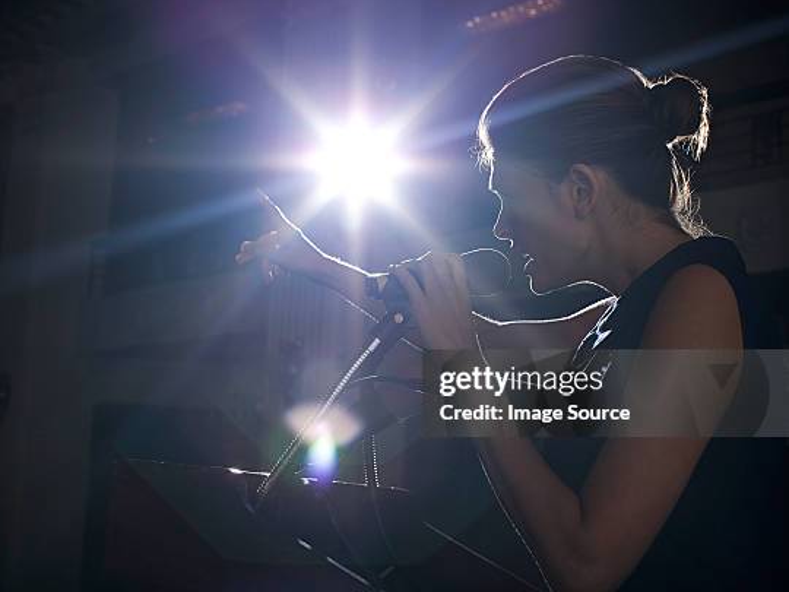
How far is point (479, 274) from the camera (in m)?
1.739
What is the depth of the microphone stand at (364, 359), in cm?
156.3
